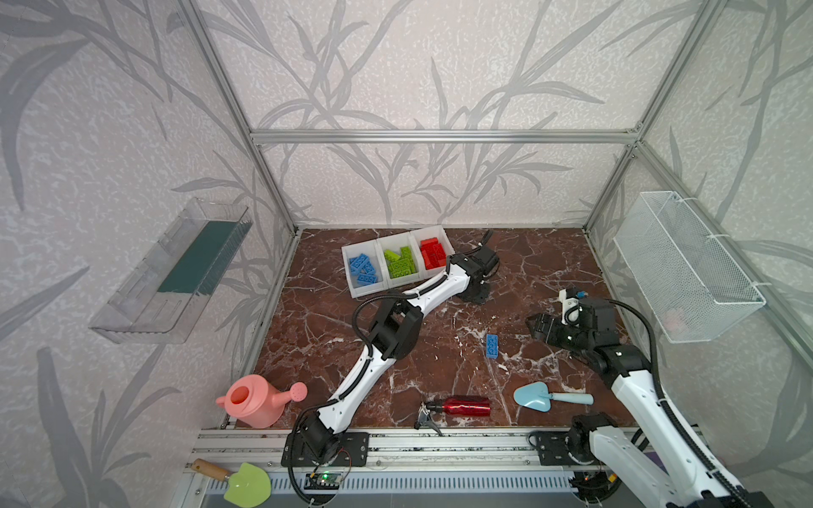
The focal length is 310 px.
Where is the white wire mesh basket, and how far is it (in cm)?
(683, 288), 80.2 cm
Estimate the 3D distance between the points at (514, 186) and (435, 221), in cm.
33.2
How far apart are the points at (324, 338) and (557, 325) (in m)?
0.655
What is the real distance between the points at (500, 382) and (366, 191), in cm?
78.0
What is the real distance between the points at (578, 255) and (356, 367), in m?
0.891
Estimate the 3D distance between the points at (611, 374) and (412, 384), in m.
0.496
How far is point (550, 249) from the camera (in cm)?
116.8
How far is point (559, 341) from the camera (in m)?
0.713
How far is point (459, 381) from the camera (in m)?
0.858
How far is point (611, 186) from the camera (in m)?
1.090
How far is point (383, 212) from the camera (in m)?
1.221
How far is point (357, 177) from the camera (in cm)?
109.9
